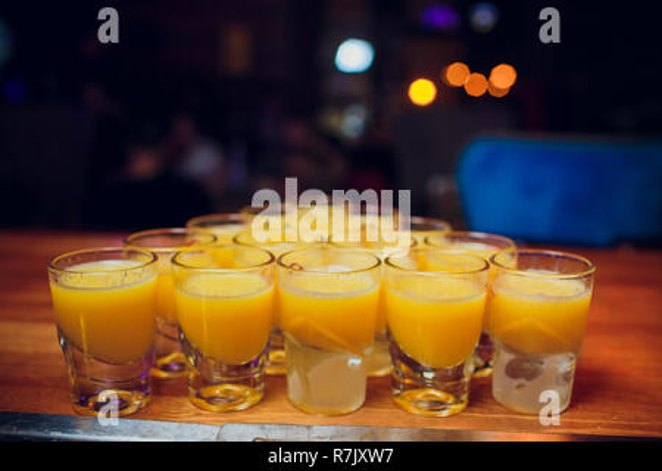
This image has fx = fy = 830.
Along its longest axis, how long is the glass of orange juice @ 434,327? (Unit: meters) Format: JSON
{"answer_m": 0.077}
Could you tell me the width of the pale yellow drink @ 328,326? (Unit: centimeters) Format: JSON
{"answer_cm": 4.3}
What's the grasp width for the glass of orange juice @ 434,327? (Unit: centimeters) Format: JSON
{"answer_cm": 4.3}
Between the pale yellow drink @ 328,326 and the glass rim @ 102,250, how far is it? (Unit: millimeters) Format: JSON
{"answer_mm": 124}
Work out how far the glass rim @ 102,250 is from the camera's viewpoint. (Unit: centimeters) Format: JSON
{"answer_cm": 41.7}
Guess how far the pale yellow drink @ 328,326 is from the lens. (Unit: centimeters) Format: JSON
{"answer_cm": 38.1}
